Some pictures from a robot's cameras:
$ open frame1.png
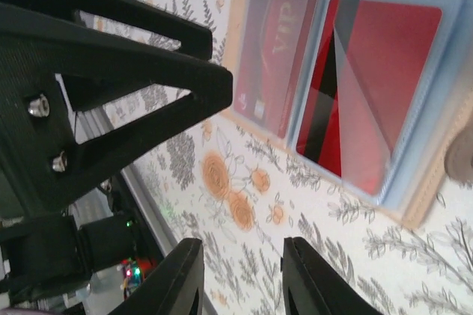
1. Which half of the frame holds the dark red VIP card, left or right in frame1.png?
Right.
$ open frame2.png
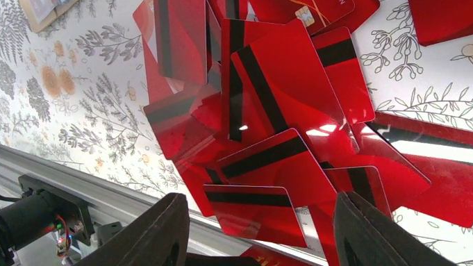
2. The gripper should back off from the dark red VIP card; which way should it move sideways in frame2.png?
Left.
